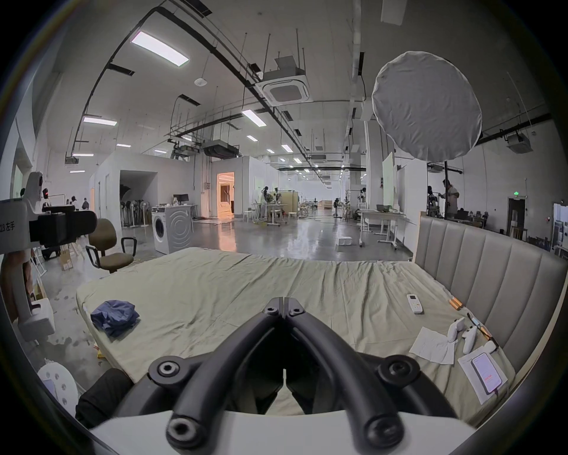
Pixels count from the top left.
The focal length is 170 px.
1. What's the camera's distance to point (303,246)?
Roughly 135.4 in
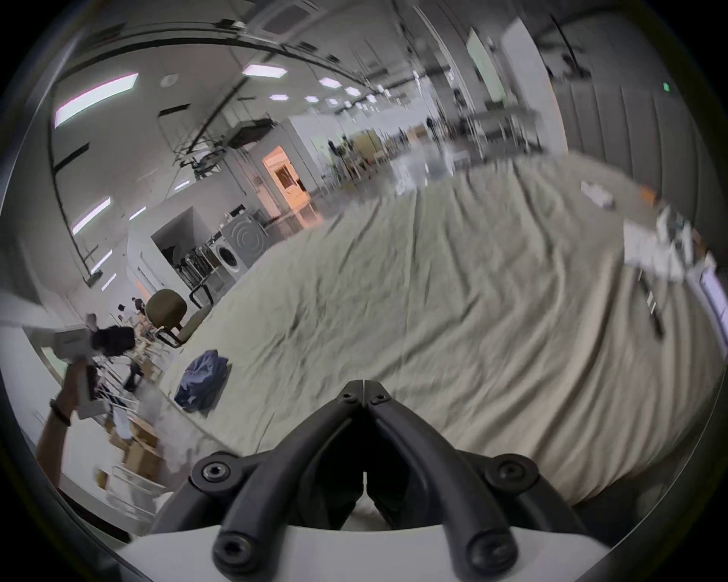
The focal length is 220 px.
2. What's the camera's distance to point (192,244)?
Roughly 220.1 in
